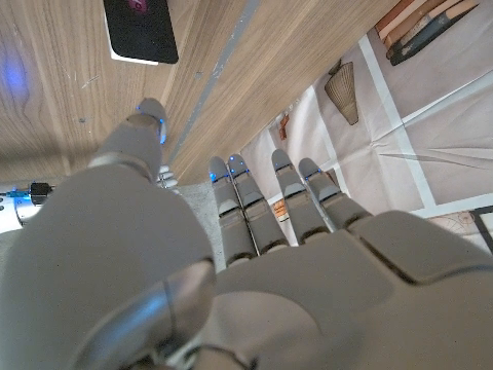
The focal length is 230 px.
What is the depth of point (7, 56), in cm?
28.1
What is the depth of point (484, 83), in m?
0.33
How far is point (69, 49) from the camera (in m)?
0.30
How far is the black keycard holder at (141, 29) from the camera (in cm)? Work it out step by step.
True size ≈ 6.4 cm
Opposite edges: (108, 32), (173, 32)
Size in pixels = 173 − 108 = 65 px
Distance = focal length × true size ÷ size in pixels = 230 × 6.4 ÷ 65 = 22.6 cm
